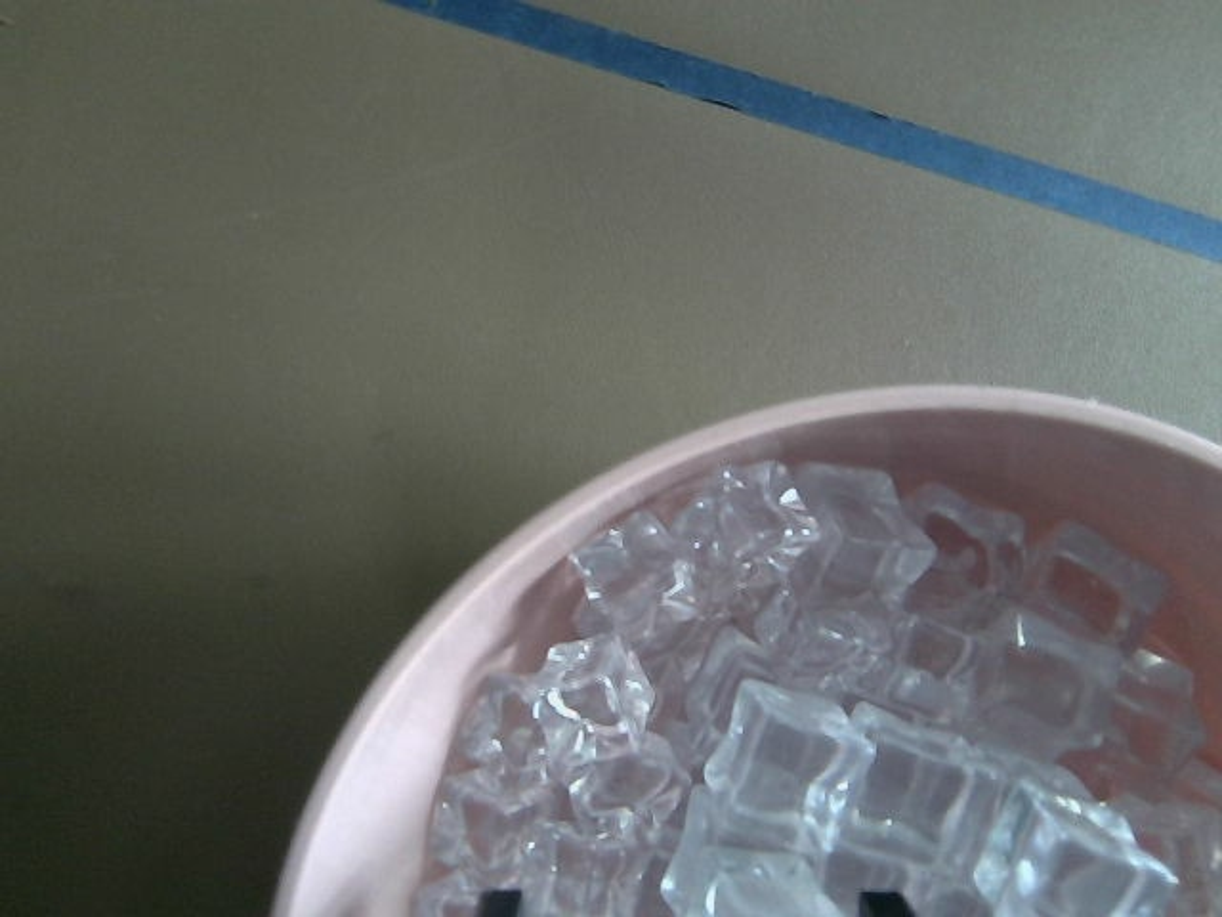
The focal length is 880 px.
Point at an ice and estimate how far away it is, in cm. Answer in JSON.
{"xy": [1100, 593], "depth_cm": 17.7}
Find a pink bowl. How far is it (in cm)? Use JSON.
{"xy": [1045, 457], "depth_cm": 14.8}
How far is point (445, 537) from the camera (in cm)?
22.5
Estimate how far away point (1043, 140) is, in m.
0.222
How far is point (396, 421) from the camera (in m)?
0.224
